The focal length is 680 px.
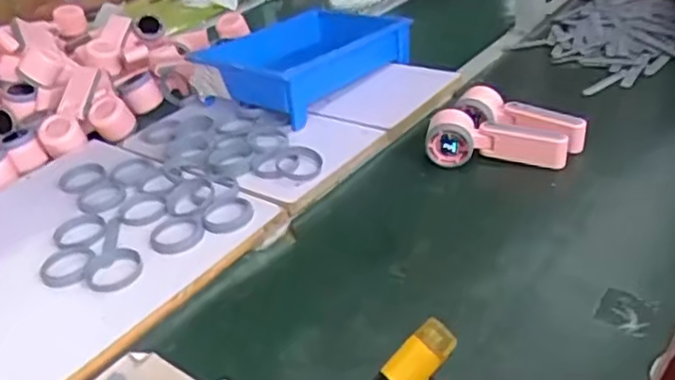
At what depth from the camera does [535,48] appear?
1047 mm

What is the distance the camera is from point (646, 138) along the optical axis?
2.618 feet

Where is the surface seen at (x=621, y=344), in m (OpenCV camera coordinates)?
(0.237, 0.129, 0.568)

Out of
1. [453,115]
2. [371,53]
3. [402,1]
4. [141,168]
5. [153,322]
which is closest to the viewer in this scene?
[153,322]

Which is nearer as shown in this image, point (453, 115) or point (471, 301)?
point (471, 301)

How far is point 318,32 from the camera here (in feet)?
3.93

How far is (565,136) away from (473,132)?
106 mm

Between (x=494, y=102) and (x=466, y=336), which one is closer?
(x=466, y=336)

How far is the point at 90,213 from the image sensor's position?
2.669ft

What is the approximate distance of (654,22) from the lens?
1034 mm

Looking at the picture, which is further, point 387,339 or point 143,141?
point 143,141

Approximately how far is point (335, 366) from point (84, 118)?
620mm

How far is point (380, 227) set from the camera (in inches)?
29.35

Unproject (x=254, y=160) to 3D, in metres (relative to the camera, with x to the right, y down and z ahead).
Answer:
(-0.107, -0.038, 0.873)

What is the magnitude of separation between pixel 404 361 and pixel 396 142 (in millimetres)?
529

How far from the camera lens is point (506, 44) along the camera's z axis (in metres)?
1.08

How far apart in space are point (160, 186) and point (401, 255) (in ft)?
1.06

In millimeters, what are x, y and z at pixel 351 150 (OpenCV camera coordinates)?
(20, -56, 950)

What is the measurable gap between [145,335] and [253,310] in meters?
0.11

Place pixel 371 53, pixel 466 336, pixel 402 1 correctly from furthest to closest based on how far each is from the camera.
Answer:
pixel 402 1
pixel 371 53
pixel 466 336

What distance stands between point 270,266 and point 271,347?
0.357 feet

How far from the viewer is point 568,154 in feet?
2.61

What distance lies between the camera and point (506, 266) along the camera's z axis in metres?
0.67
